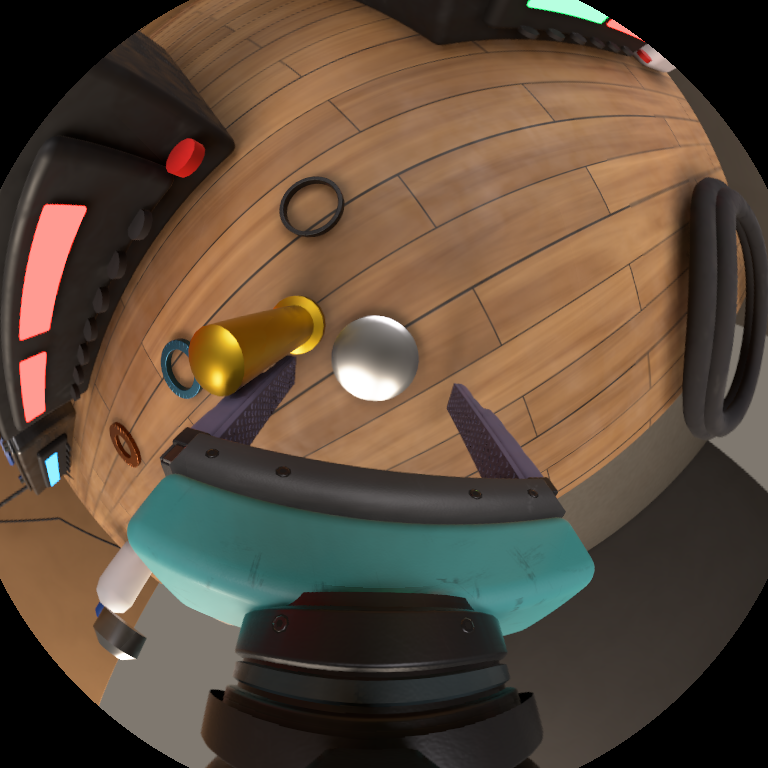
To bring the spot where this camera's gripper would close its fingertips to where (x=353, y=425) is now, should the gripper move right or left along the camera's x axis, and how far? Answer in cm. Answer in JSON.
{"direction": "left", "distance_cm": 2.2}

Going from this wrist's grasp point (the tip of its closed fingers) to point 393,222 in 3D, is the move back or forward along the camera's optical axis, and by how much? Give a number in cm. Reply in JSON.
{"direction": "back", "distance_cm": 2.1}

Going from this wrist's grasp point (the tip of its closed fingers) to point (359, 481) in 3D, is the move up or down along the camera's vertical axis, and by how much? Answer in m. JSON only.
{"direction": "down", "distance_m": 0.029}

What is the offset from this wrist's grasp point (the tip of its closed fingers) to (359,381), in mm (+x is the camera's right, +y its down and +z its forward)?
(-13, -2, 19)

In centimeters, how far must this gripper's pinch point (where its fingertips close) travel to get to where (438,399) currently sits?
7.0

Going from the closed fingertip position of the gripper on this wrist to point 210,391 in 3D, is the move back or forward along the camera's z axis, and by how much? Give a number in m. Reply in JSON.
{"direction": "back", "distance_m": 0.099}

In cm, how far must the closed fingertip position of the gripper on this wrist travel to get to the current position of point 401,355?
3.4

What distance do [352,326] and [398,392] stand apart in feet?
0.232

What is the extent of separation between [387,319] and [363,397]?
0.239 ft

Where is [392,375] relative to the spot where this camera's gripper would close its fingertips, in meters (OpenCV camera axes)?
(0.015, -0.007, 0.016)

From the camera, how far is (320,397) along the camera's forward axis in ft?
0.802

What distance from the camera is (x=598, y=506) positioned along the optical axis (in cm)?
135.0

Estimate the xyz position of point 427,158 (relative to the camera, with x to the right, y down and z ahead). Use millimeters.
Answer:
(38, -196, 163)

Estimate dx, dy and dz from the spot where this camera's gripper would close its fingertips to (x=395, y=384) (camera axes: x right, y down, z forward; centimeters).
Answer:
(1.8, 0.1, 1.9)

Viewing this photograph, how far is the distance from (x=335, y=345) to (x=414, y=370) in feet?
0.234

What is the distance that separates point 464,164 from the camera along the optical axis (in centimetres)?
16.3

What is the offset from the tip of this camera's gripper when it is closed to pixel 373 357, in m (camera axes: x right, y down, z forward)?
(-0.001, -0.022, 0.011)

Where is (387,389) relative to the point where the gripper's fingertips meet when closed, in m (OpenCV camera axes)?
(0.011, 0.005, 0.021)

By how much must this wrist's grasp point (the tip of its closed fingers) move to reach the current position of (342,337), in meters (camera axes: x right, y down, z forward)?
(-0.027, -0.038, 0.006)

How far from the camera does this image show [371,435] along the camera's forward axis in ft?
0.845
